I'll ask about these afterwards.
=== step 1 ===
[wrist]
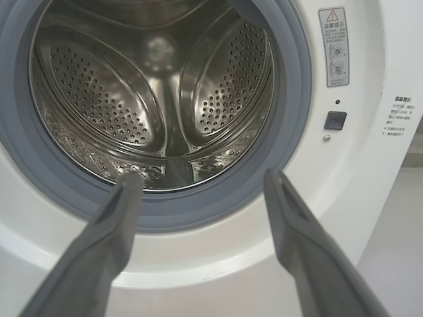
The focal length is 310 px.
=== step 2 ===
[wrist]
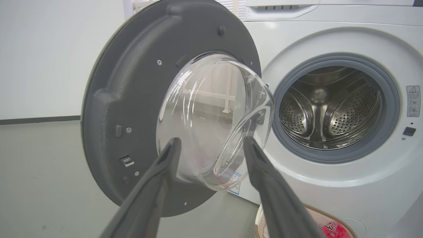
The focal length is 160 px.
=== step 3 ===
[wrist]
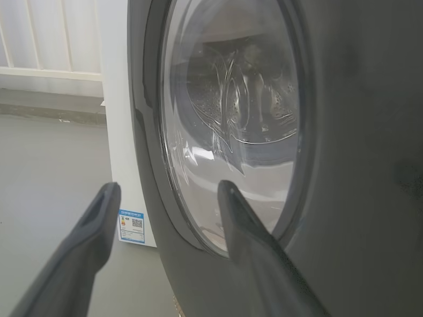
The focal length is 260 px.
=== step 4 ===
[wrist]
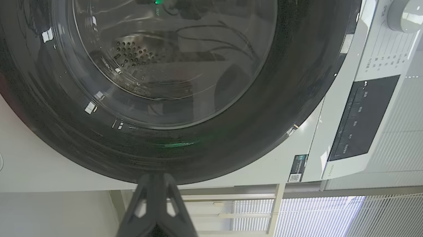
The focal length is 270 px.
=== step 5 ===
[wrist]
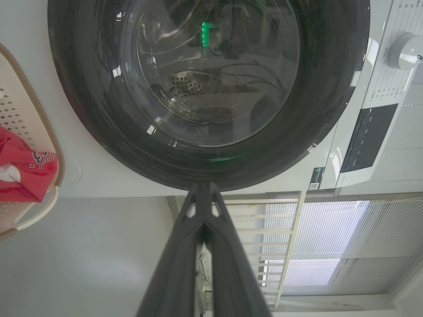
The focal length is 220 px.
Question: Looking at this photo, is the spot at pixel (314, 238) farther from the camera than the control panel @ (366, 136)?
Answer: yes

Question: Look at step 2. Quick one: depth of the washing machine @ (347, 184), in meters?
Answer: ~0.547 m

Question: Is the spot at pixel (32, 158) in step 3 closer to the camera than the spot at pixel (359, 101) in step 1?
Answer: no

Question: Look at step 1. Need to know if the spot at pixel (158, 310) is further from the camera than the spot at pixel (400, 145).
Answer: yes

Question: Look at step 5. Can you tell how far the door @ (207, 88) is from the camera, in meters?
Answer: ~0.471 m

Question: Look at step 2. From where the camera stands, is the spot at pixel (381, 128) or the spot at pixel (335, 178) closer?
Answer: the spot at pixel (381, 128)

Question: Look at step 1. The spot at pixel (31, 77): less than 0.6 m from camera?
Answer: yes

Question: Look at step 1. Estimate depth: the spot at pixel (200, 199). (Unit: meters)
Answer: ~0.445 m

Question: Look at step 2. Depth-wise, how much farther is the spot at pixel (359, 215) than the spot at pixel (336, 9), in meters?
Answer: ~0.135 m

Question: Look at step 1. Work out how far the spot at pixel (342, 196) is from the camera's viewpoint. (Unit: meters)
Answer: ~0.423 m

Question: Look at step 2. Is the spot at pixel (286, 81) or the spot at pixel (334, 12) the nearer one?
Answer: the spot at pixel (334, 12)

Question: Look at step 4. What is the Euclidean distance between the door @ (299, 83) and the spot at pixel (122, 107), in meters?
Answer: ~0.297 m

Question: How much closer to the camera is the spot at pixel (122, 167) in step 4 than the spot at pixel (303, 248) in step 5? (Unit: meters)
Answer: 1.705 m

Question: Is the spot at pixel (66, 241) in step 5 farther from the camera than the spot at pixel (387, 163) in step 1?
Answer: yes

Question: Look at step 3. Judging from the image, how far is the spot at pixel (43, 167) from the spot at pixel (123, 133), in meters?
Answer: ~0.625 m

